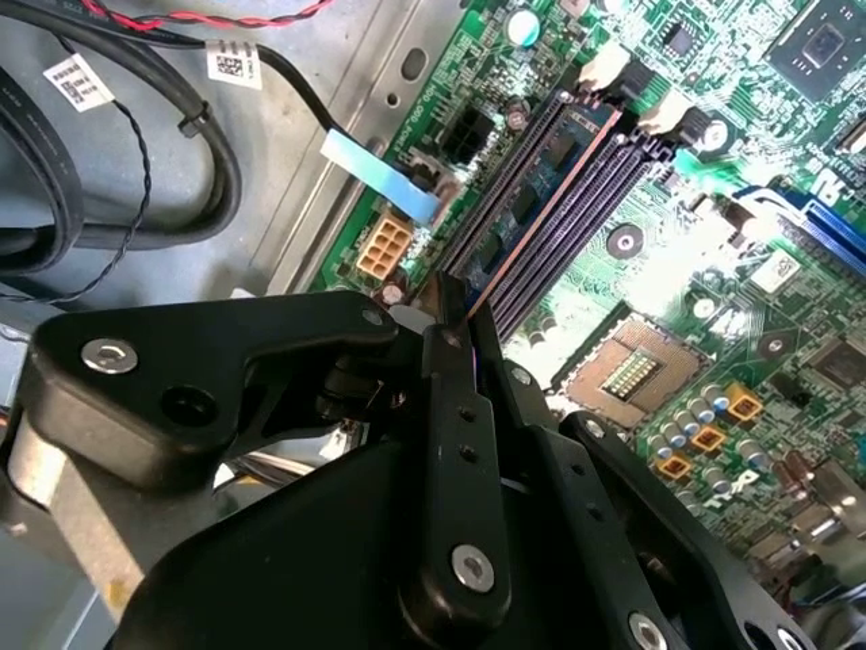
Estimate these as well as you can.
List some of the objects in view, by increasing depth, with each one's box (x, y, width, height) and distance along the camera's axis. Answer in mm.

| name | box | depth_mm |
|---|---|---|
| black cable | [0, 68, 84, 207] | 138 |
| black cable | [0, 0, 242, 275] | 141 |
| blue RAM module | [460, 96, 161, 211] | 157 |
| green motherboard | [314, 0, 552, 565] | 190 |

